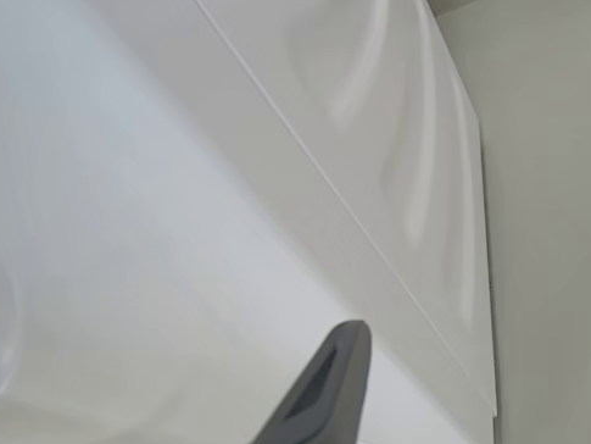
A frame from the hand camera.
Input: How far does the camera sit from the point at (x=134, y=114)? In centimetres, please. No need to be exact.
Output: 21 cm.
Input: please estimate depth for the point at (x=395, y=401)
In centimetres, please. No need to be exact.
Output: 32 cm.
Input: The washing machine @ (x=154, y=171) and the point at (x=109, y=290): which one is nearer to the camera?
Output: The washing machine @ (x=154, y=171).
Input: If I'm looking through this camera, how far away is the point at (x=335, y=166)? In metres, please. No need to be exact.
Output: 0.29 m.
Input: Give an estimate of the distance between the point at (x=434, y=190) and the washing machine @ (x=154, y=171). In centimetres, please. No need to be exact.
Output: 24 cm.
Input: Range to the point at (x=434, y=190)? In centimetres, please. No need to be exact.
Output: 42 cm.
